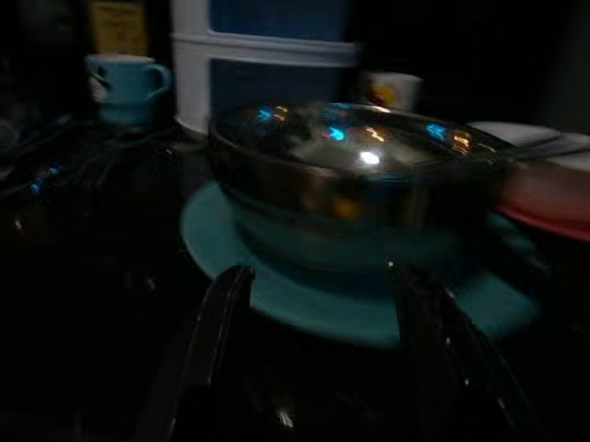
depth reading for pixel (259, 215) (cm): 19
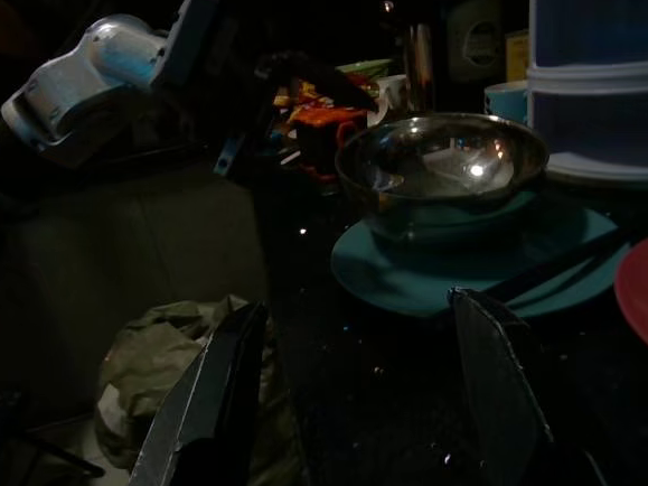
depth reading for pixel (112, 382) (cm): 94
